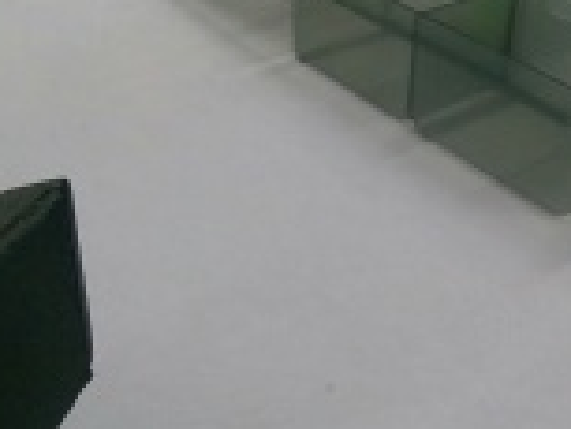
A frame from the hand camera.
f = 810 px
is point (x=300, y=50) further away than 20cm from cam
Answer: yes
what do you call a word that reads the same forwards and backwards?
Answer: A palindrome
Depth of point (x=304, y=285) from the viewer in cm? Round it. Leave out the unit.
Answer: 21
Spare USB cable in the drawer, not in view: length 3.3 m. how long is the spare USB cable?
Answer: 3.3 m
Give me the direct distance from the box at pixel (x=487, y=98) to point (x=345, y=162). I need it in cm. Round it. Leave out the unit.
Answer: 5
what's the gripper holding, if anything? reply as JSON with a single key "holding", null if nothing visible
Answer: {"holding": null}
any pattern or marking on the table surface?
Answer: Plain, just a faint dark speck near the bottom
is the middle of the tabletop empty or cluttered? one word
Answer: Empty
